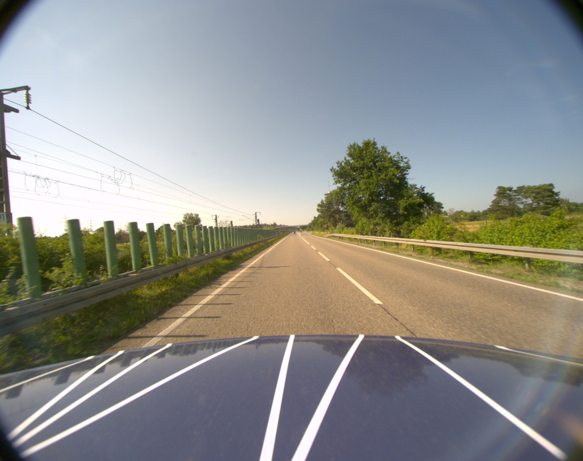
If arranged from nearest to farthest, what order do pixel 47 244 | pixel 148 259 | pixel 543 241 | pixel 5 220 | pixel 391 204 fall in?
1. pixel 148 259
2. pixel 47 244
3. pixel 543 241
4. pixel 5 220
5. pixel 391 204

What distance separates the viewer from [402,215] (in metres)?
21.5

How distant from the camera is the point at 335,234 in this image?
112 ft

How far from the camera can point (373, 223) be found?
23417 mm

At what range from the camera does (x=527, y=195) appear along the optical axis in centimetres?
6697

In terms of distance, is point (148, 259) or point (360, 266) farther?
point (360, 266)

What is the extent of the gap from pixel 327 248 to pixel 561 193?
95.4 metres

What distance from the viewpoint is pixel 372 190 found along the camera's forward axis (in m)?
19.9

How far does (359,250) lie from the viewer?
15.0 m

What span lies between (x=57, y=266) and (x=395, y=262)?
35.1 ft

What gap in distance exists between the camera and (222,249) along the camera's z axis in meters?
11.0

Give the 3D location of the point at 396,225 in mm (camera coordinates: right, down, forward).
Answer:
(11763, -794, 23103)

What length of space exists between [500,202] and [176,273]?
101264 millimetres

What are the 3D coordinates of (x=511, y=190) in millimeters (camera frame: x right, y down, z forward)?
(76424, -14921, 71608)

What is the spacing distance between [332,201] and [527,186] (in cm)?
7394

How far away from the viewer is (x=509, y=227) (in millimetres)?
8393

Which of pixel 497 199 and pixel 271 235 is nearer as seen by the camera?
pixel 271 235

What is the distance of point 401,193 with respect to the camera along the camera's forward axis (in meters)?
20.3

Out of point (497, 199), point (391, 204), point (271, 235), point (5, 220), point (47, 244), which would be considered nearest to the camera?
point (47, 244)

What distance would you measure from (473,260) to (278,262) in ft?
27.7

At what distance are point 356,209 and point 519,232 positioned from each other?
64.0ft

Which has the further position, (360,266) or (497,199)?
(497,199)

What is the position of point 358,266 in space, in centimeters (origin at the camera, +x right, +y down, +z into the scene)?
(283, 146, 885)
